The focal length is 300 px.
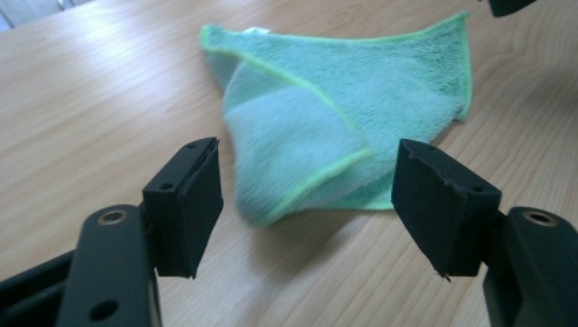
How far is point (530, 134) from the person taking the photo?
231 millimetres

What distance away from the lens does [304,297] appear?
15.9 centimetres

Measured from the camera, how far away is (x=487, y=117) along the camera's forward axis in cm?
24.0

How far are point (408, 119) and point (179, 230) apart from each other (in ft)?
0.66

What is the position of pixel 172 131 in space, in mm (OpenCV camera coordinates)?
(-89, -25, 225)

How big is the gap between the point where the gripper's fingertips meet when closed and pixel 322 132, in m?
0.05

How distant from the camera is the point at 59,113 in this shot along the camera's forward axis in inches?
9.16

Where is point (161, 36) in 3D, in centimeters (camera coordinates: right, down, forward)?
(-12.9, -12.9, 29.6)

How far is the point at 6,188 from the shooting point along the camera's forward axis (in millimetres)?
193

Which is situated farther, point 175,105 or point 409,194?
point 175,105

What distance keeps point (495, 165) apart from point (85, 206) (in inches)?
11.10

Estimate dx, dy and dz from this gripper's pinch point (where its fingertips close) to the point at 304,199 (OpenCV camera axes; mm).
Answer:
(3, 22, 34)

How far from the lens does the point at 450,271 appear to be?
80 millimetres

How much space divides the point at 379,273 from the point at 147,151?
0.17 metres

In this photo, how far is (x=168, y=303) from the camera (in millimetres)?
156

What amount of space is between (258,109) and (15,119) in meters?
0.20

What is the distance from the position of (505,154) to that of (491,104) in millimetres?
55

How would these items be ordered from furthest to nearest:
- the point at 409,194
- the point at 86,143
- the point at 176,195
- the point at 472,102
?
the point at 472,102
the point at 86,143
the point at 409,194
the point at 176,195

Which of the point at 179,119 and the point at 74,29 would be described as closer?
the point at 179,119

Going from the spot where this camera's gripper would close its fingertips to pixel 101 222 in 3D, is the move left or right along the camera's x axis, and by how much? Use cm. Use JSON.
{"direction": "left", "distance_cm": 5.1}

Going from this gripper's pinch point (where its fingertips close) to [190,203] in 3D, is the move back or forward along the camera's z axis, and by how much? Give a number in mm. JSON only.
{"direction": "back", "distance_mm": 28}

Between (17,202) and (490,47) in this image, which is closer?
(17,202)

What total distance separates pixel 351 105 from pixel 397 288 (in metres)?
0.14

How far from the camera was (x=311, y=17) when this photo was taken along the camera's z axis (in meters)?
0.32

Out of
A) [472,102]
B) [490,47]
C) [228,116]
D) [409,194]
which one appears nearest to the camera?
[409,194]

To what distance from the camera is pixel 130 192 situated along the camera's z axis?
7.62 inches

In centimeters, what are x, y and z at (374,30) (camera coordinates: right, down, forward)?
(9.0, -14.0, 31.1)
